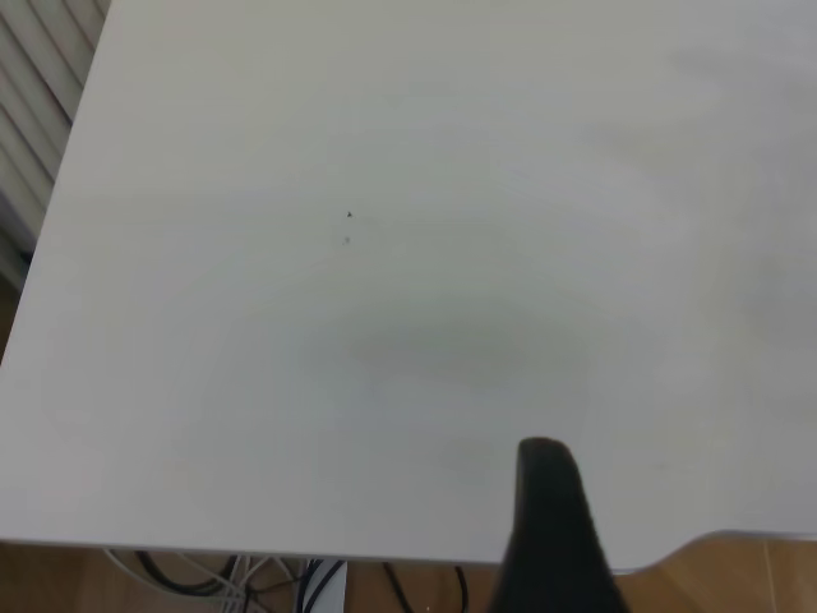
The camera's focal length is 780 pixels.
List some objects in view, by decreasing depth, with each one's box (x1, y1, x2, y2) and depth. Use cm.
black cable: [135, 550, 237, 596]; 121.1 cm
white radiator: [0, 0, 110, 289]; 79.1 cm

